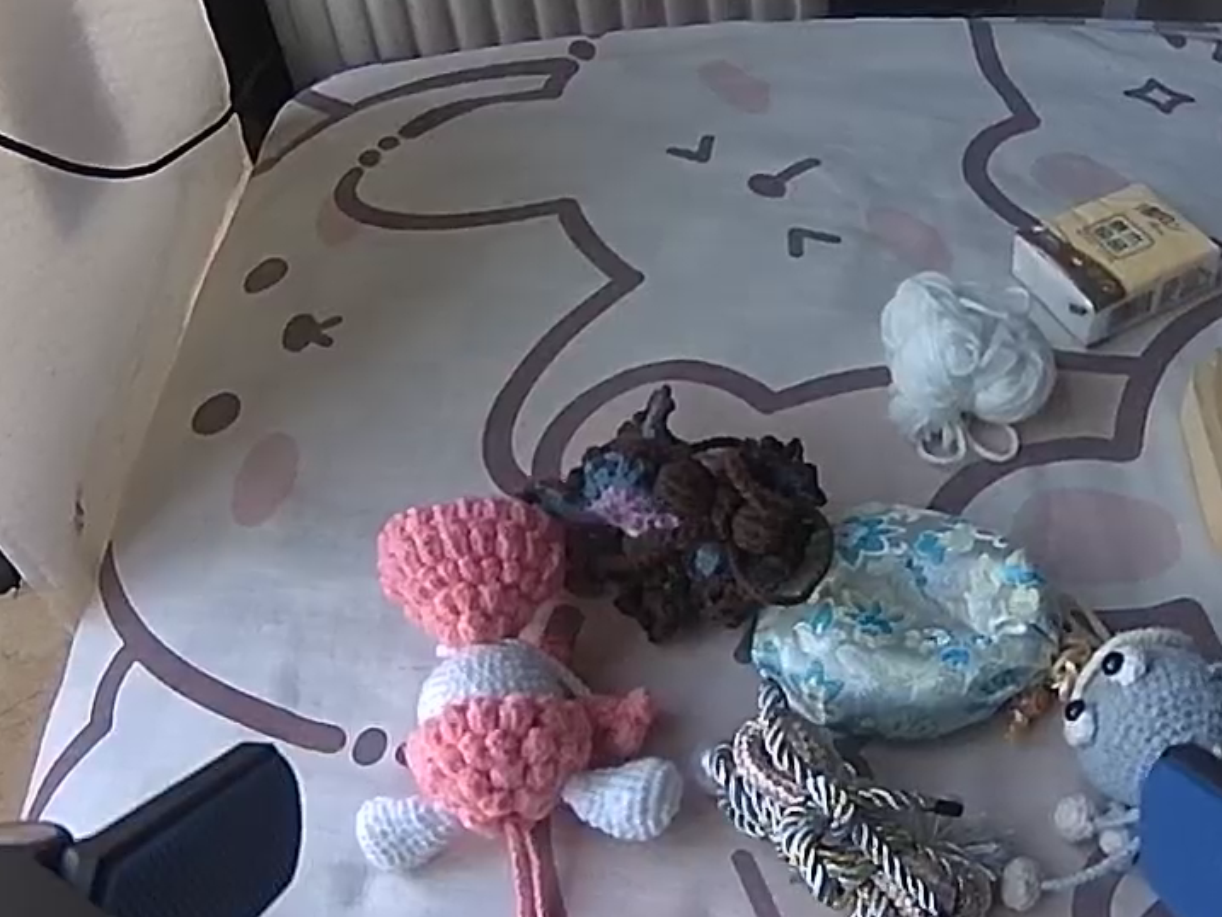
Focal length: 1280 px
In photo terms, if a rope tied to the white yarn puff @ (963,351) is pulled leftwards, does the white yarn puff @ (963,351) move away from the centre or toward the centre?
Answer:
toward the centre
In the camera image, the grey crochet toy @ (1168,709) is present on which side of the white yarn puff @ (963,351): left or right?
Answer:
right
A scan reads the image's pixels row by row starting from the bottom. Which does it reach first, the white yarn puff @ (963,351) or the blue floral pouch @ (904,624)?
Answer:
the blue floral pouch
If this photo were mirrored by mistake, on which side of the blue floral pouch @ (904,624) would the yellow tissue pack @ (1125,258) appear, left or right?
Answer:
left
If the blue floral pouch @ (904,624) is to end up where the yellow tissue pack @ (1125,258) is now, must it go right or left in the camera view?
Answer:
right
In the camera's view, should the gripper head left or right to get from the dark scrunchie @ (699,522) to the grey crochet toy @ (1168,709)?
Answer:
right
